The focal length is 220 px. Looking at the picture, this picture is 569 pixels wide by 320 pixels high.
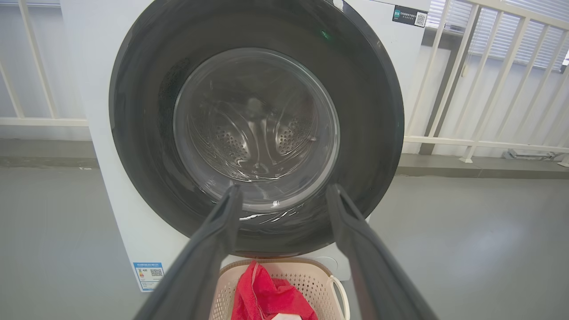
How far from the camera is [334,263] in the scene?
0.585 m

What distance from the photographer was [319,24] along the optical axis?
0.318m

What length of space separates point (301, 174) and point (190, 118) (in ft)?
0.844

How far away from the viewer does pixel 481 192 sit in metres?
1.427

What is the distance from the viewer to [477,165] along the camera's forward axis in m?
1.501

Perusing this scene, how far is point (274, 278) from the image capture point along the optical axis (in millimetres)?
571

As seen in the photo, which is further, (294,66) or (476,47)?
(476,47)

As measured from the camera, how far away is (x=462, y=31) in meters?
1.235

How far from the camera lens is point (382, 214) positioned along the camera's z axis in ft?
3.530

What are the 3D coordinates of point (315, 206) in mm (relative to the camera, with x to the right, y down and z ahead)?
(66, 81, 483)

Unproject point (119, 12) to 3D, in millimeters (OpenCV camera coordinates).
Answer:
(-256, -245, 313)

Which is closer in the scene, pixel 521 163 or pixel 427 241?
pixel 427 241

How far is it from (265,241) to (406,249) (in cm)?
69.4

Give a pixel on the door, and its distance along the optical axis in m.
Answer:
[364,111], 0.387 m

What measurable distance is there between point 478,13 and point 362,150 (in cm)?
153.4

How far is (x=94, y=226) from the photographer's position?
712 mm

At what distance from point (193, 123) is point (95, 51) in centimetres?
18.4

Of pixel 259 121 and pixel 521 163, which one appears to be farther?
pixel 521 163
